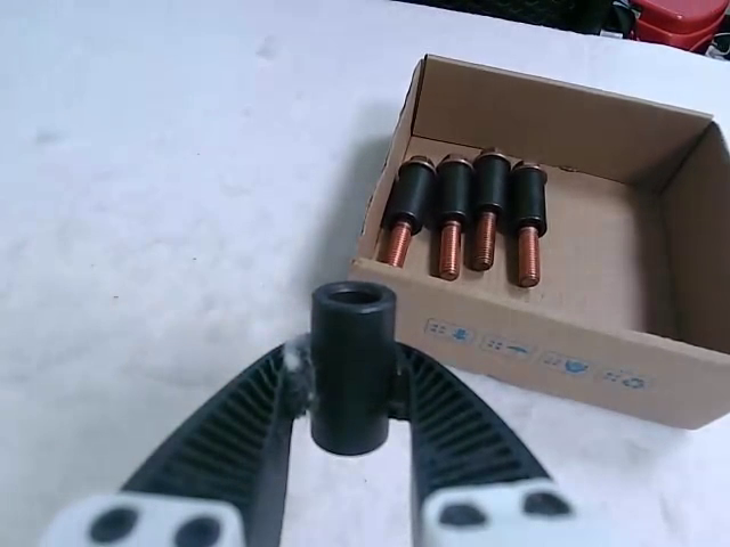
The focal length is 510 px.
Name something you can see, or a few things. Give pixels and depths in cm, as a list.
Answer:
- black sleeve (353, 325): 11.5 cm
- cardboard box (536, 354): 18.6 cm

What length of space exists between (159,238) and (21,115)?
0.128m

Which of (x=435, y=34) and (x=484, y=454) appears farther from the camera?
(x=435, y=34)

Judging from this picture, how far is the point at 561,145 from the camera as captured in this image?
26.6cm

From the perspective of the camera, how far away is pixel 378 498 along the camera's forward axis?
18.1 centimetres

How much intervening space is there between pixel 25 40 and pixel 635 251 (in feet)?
1.256

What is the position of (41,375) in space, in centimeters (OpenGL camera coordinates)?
(-12.9, -3.9, -19.9)

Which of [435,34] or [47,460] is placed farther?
[435,34]

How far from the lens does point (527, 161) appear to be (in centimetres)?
27.7

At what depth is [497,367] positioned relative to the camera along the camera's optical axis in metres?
0.198

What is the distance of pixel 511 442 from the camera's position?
0.095m

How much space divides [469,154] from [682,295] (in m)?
0.122

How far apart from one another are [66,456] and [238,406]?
119 mm

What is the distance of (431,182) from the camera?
9.70 inches

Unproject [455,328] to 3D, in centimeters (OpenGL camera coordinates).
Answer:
(2.9, -2.0, -18.7)

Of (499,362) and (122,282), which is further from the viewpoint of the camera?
(122,282)

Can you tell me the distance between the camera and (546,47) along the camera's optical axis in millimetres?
345

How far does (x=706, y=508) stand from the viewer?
0.183 metres
